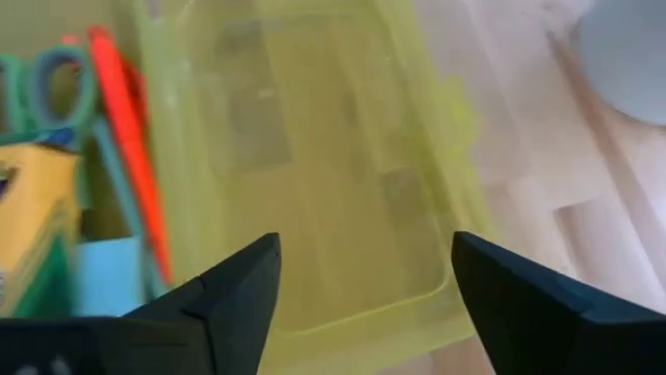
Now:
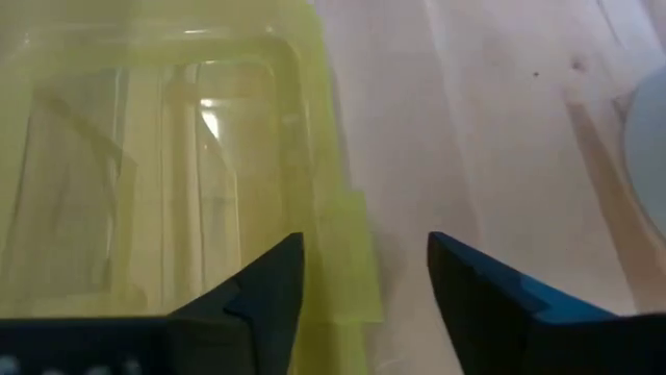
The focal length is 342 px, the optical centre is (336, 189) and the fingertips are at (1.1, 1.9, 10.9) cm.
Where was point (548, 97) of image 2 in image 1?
[533, 27]
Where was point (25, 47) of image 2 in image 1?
[186, 11]
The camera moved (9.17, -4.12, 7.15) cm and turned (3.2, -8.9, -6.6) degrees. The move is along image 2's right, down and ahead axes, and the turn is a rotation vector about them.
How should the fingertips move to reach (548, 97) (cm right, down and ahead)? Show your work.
In image 1: (533, 27)
Lens distortion: small
With the camera's turn undone = (533, 27) rotated by (-3.2, 8.9, 6.6) degrees = (624, 62)
Shift in x = 624 − 548 = 76 px
Pixels from centre = 624 − 336 = 288 px
Depth = (focal length × move right − pixels from centre × move ahead) / shift = (342 × 9.17 − 288 × 7.15) / 76 = (3136.14 − 2059.2) / 76 = 1076.94 / 76 = 14.2 cm
Right of the camera = (x − centre x) × depth / focal length = (548 − 336) × 14.2 / 342 = 8.8 cm
Down from the camera = (y − centre y) × depth / focal length = (97 − 189) × 14.2 / 342 = -3.8 cm
Offset = (right, down, depth) − fingertips = (8.8, -3.8, 14.2) − (1.1, 1.9, 10.9) = (7.7, -5.7, 3.3) cm
If I closed now, would that point be between the fingertips? no
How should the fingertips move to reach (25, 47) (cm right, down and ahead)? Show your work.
In image 1: (186, 11)
Lens distortion: small
With the camera's turn undone = (186, 11) rotated by (-3.2, 8.9, 6.6) degrees = (267, 31)
Shift in x = 267 − 25 = 242 px
Pixels from centre = 267 − 336 = -69 px
Depth = (focal length × move right − pixels from centre × move ahead) / shift = (342 × 9.17 − (-69) × 7.15) / 242 = (3136.14 − (-493.35)) / 242 = 3629.49 / 242 = 15.0 cm
Right of the camera ≈ -13.8 cm
Down from the camera ≈ -6.3 cm
Offset = (right, down, depth) − fingertips = (-13.8, -6.3, 15.0) − (1.1, 1.9, 10.9) = (-14.9, -8.2, 4.1) cm
If I closed now, would that point be between the fingertips? no
